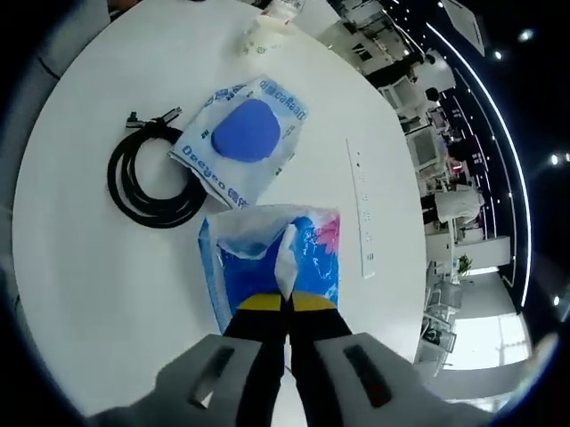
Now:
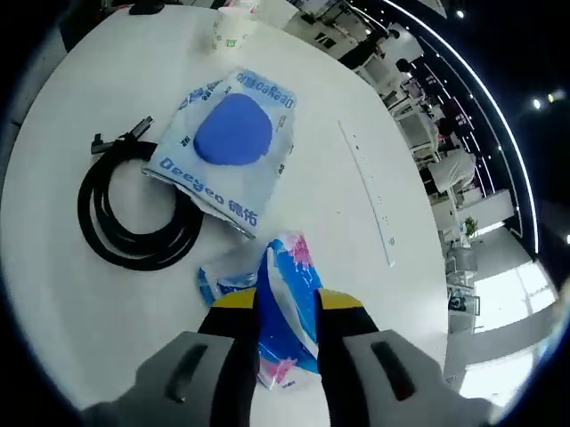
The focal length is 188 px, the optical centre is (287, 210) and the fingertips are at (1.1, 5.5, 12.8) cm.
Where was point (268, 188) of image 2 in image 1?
[263, 185]
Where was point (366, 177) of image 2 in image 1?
[359, 193]
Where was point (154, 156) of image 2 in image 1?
[178, 142]
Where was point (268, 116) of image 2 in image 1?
[279, 123]
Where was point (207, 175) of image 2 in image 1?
[217, 165]
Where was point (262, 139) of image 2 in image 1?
[268, 143]
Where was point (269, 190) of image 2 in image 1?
[264, 187]
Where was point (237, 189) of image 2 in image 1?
[238, 181]
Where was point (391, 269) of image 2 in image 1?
[364, 282]
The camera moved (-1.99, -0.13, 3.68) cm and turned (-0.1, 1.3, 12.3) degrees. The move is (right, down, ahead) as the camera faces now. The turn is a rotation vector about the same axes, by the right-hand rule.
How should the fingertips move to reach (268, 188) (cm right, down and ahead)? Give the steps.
Same point in image 1: (263, 185)
Lens distortion: small
Without the rotation = (263, 185) rotated by (0.1, -1.3, -12.3) degrees = (254, 191)
Parallax in x = 254 - 268 = -14 px
Pixels from centre = 254 - 287 = -33 px
Depth = (focal length * move right - pixels from centre * move ahead) / parallax = (188 * (-1.99) - (-33) * 3.68) / (-14) = (-374.12 - (-121.44)) / (-14) = -252.68 / (-14) = 18.0 cm
Right of the camera = (x - centre x) * depth / focal length = (268 - 287) * 18.0 / 188 = -1.8 cm
Down from the camera = (y - centre y) * depth / focal length = (188 - 210) * 18.0 / 188 = -2.1 cm
From the fingertips = (right, down, depth) - fingertips = (-1.8, -2.1, 18.0) - (1.1, 5.5, 12.8) = (-2.9, -7.6, 5.2) cm
Between the fingers? no
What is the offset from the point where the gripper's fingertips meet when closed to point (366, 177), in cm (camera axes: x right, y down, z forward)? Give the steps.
Same point in image 1: (359, 193)
Lens distortion: too large to triangulate
Depth ~ 32.7 cm
Right of the camera ~ 14.7 cm
Down from the camera ~ -6.2 cm
From the fingertips = (right, down, depth) - fingertips = (14.7, -6.2, 32.7) - (1.1, 5.5, 12.8) = (13.6, -11.7, 19.9) cm
Between the fingers? no
